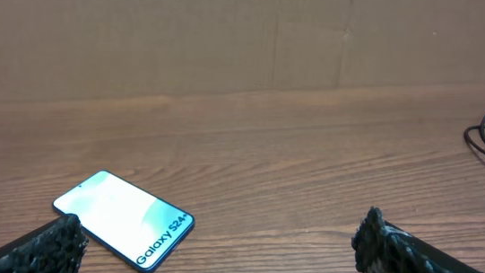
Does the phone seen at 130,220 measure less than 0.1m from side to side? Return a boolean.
True
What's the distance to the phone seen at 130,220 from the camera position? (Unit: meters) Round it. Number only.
0.31
